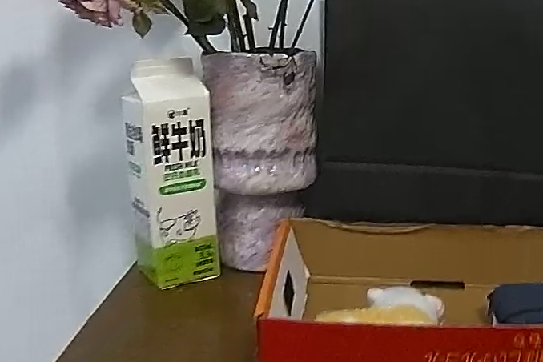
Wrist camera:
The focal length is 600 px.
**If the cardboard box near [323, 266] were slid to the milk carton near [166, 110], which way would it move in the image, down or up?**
up

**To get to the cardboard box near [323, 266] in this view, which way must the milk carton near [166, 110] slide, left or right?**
right

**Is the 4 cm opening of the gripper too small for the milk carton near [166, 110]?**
yes

